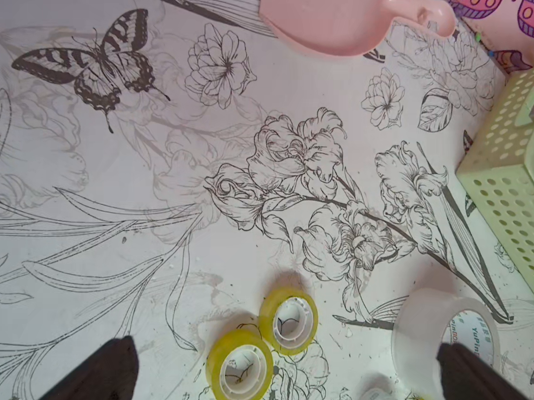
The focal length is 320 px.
What's the fingertip-to-target distance if the target is the small yellow tape roll located at (240, 362)? I need it in mm. Digits only.
167
